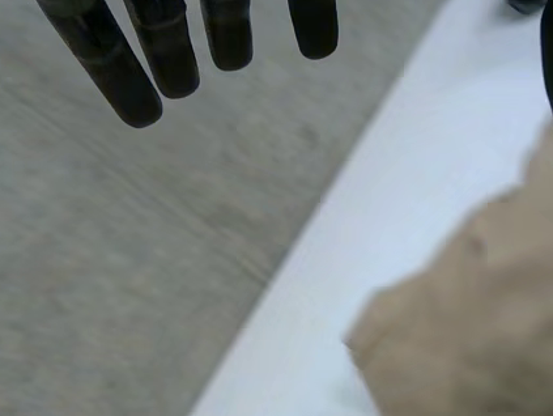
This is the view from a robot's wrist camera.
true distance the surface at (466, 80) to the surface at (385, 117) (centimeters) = 16
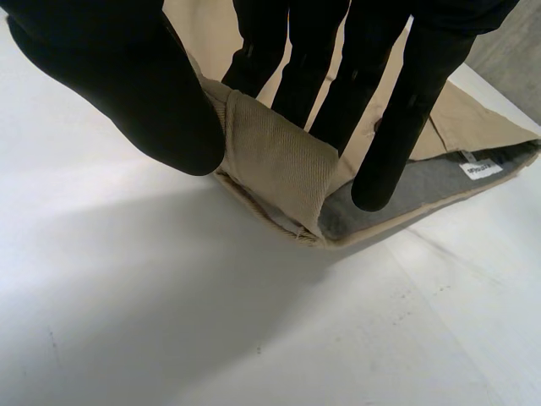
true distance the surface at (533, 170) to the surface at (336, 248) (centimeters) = 31
